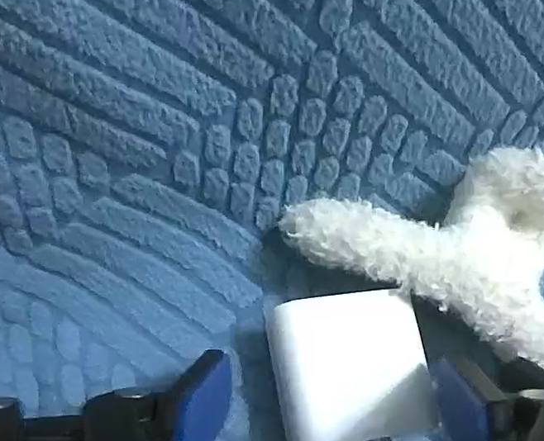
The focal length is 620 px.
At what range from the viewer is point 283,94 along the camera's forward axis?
149 millimetres

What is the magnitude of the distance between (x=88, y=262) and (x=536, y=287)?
133 millimetres

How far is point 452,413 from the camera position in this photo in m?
0.125

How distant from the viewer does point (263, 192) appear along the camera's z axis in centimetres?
18.0

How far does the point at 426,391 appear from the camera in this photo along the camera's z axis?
0.166m

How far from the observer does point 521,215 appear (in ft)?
0.563

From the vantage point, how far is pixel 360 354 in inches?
6.61

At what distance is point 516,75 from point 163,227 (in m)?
0.108

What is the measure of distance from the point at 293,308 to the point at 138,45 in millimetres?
84

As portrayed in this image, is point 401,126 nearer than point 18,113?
No

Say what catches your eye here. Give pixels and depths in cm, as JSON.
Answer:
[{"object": "blue textured chair seat", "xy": [140, 231], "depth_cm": 17.7}, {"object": "white plug adapter", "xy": [350, 372], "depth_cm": 16.6}]

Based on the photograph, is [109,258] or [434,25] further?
[109,258]

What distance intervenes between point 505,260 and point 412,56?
0.066 meters

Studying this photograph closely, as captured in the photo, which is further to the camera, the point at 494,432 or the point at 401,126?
the point at 401,126

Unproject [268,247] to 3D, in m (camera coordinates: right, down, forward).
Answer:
(-0.001, 0.008, 0.192)

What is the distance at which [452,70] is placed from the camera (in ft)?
0.495

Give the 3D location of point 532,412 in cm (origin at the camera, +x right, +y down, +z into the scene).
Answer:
(4.6, 3.5, 10.0)

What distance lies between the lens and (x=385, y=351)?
0.555 feet
